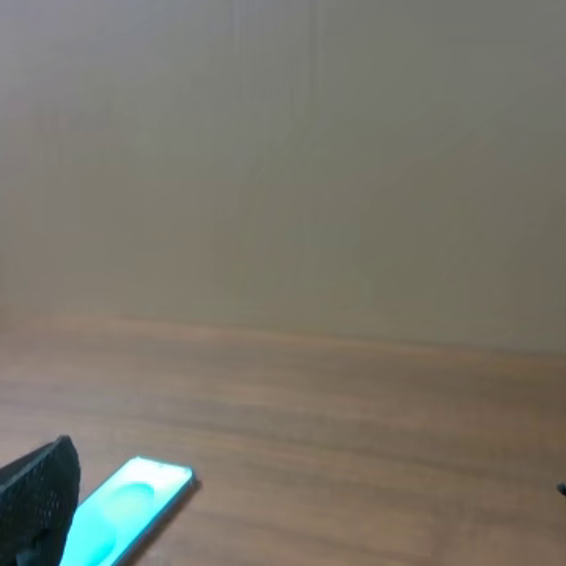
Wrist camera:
<question>At what distance from the camera does the phone @ (139, 497) appear?</question>
<answer>399mm</answer>
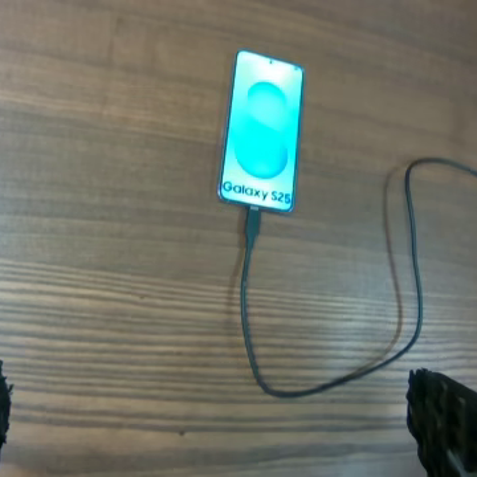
<question>At what distance from the camera does the phone @ (264, 110) appear?</question>
<answer>392mm</answer>
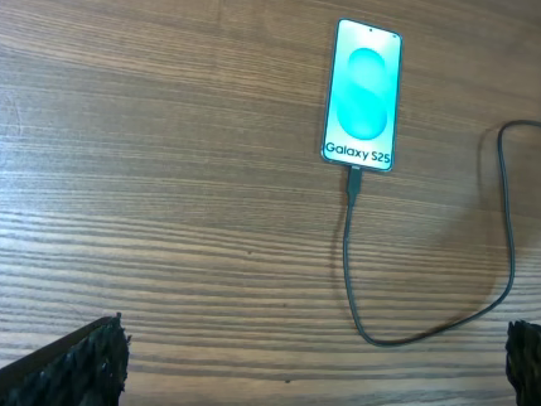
<question>At what distance from the camera does the phone @ (367, 53) appear?</question>
<answer>400mm</answer>
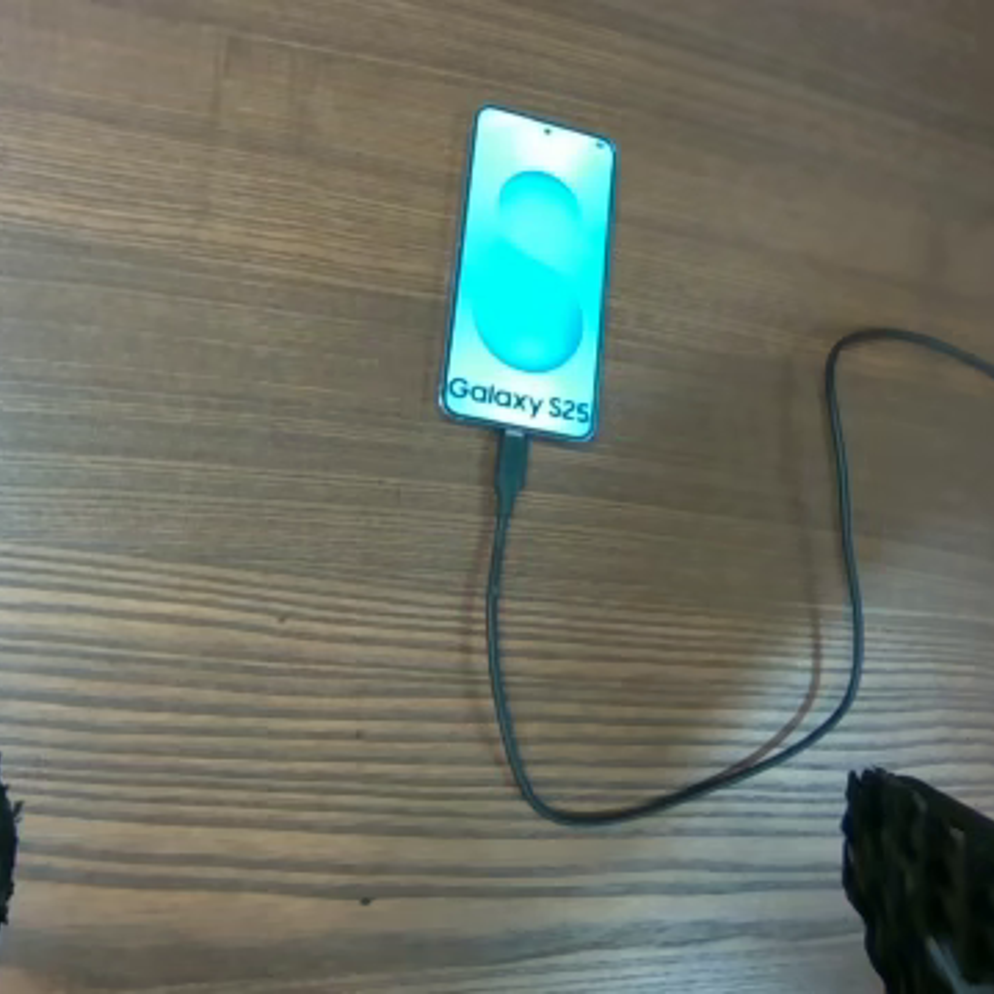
<question>At what distance from the camera does the phone @ (539, 191) appear?</question>
<answer>399mm</answer>
